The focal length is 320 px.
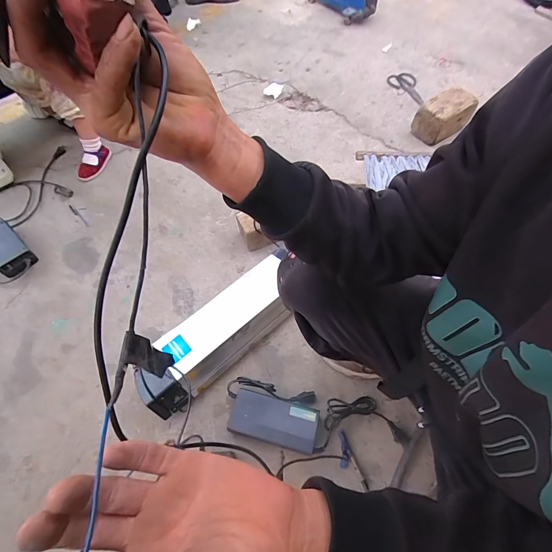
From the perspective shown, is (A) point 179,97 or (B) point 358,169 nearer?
(A) point 179,97

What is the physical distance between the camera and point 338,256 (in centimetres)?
32.8

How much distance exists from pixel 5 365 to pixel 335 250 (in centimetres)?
87.7

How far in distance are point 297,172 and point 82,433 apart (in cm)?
75.0

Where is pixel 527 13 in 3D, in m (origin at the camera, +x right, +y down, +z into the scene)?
(1.221, -1.274, 1.550)

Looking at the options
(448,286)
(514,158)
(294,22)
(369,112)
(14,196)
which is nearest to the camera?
(514,158)

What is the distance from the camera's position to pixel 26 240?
952mm

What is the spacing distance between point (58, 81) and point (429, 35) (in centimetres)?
187.5

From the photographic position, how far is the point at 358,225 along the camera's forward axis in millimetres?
323

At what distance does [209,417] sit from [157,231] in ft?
1.872

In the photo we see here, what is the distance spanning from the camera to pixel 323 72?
4.654 ft

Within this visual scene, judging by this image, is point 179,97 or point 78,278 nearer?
point 179,97

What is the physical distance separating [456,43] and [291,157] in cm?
108.0

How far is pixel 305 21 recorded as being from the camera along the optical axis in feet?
5.628

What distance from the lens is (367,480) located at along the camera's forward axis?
643 mm

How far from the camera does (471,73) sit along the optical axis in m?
1.361

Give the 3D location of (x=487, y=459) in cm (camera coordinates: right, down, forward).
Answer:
(18.7, 16.3, 28.3)

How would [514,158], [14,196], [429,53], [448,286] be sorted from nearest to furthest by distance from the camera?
1. [514,158]
2. [448,286]
3. [14,196]
4. [429,53]

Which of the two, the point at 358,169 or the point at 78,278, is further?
the point at 358,169

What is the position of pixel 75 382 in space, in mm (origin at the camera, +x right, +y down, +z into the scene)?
(-479, 253, 763)

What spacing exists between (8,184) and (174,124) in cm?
116.9

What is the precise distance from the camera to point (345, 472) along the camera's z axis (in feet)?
2.162

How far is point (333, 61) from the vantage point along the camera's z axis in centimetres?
146.1
